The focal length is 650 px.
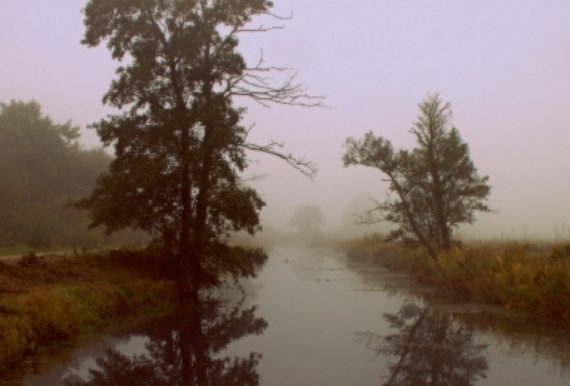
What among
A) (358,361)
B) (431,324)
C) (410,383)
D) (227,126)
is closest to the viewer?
(410,383)

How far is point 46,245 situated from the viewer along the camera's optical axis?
3404cm

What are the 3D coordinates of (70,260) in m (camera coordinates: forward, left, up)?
(19.68, 6.48, -2.08)

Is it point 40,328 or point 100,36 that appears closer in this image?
point 40,328

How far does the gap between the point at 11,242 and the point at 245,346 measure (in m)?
23.0

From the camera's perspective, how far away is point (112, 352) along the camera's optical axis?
35.3ft

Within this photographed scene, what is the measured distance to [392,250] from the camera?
3971 centimetres

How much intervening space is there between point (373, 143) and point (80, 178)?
976 inches

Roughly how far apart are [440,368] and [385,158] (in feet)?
60.8

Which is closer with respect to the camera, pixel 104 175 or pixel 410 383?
pixel 410 383

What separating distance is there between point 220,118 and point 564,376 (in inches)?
538

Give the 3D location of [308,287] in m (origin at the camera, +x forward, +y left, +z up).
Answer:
(25.31, -0.91, -3.76)

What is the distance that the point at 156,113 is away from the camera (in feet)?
66.9

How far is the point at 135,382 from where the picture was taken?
860 cm

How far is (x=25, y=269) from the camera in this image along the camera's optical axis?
1615 cm

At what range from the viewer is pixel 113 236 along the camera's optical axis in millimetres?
46293

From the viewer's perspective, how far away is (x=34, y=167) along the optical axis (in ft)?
139

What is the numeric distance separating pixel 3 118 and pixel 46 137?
2.74 meters

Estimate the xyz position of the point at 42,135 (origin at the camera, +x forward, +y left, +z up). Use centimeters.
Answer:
(4328, 1573, 357)

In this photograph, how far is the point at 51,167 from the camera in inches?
1679

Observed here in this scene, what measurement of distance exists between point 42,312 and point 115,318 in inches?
125

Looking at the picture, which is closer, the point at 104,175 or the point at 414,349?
the point at 414,349

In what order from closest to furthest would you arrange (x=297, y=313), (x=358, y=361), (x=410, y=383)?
(x=410, y=383), (x=358, y=361), (x=297, y=313)
